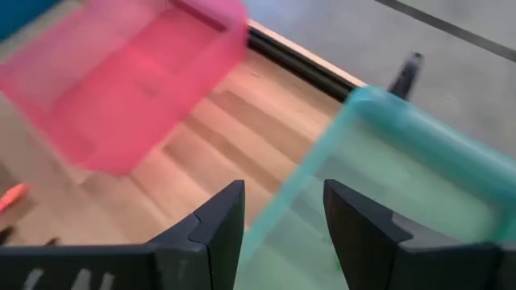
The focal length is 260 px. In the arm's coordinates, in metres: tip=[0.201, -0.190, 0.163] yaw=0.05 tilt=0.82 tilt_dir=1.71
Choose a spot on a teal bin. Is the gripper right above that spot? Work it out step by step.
Teal bin: at (441, 178)
Going straight down, the gripper lands at: (288, 240)
Gap right in the image ≈ 0.167 m
Gap up in the image ≈ 0.063 m
Image right, in the arm's axes = (cos(yaw), sin(yaw)) = (cos(0.05), sin(0.05)) = (0.999, 0.050)
Image up, in the arm's axes = (-sin(yaw), cos(yaw)) = (-0.050, 0.999)
Move = gap right * image right + gap up * image up = 0.167 * (0.999, 0.050) + 0.063 * (-0.050, 0.999) = (0.164, 0.071) m
New position = tip + move = (0.201, -0.190) + (0.164, 0.071) = (0.365, -0.119) m
Length of the move = sqrt(0.164^2 + 0.071^2) = 0.179 m
Lined up (within 0.02 m)? 0.179 >= 0.02, so no
